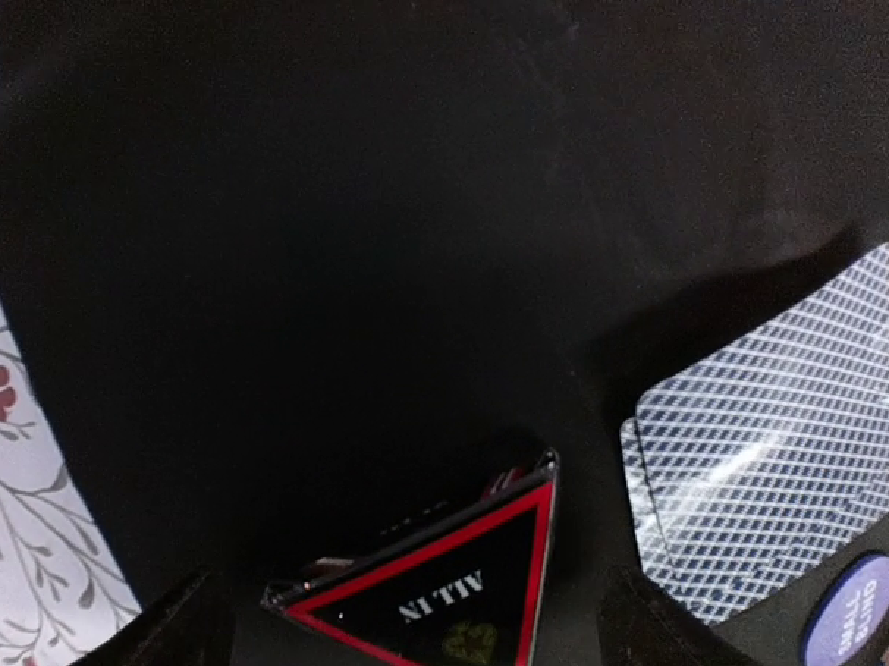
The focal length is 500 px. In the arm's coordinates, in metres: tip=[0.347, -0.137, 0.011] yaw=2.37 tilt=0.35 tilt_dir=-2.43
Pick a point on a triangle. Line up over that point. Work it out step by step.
Triangle: at (446, 612)
Spot straight below the gripper: (417, 598)
Offset right in the image ≈ 0.006 m
Offset up in the image ≈ -0.003 m
Image right, in the arm's axes = (cos(yaw), sin(yaw)) = (cos(2.37), sin(2.37)) = (-0.717, 0.697)
Image up, in the arm's axes = (-sin(yaw), cos(yaw)) = (-0.697, -0.717)
Move = offset right * image right + offset up * image up = 0.006 * (-0.717, 0.697) + (-0.003) * (-0.697, -0.717) = (-0.002, 0.006) m
Target = tip + move = (0.347, -0.137) + (-0.002, 0.006) = (0.345, -0.131) m
Length of the move = sqrt((-0.002)^2 + 0.006^2) = 0.006 m
Lined up to begin with (within 0.02 m)? 0.006 < 0.02, so yes
